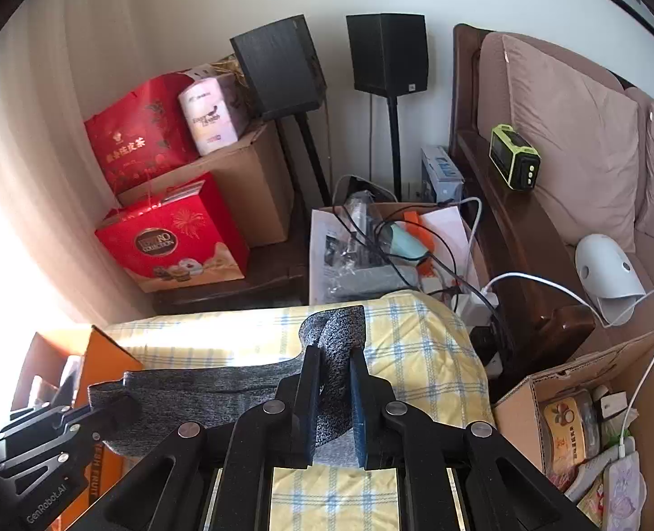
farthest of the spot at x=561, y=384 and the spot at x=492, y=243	The spot at x=492, y=243.
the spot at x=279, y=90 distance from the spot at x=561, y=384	65 cm.
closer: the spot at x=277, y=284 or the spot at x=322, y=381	The spot at x=322, y=381.
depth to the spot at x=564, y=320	24 cm.
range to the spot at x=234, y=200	57 cm.
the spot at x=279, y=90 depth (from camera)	49 cm.
